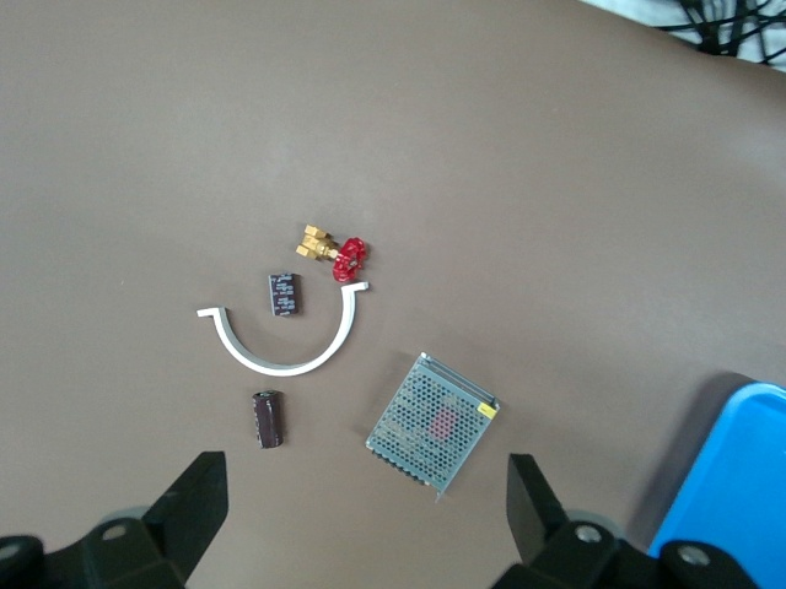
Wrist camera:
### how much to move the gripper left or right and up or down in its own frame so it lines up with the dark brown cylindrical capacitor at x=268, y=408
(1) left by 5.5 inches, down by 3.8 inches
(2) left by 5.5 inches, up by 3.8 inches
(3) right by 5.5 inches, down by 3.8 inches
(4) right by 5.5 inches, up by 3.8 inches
(1)

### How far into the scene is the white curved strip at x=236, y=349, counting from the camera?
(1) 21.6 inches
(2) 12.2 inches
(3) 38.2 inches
(1)

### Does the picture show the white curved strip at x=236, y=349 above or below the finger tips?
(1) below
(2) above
(2)

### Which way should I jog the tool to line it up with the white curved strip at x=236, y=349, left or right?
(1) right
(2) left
(2)

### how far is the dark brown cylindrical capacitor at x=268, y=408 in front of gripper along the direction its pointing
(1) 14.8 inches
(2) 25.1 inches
(1)

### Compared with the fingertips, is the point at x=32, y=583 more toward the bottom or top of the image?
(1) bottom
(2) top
(1)

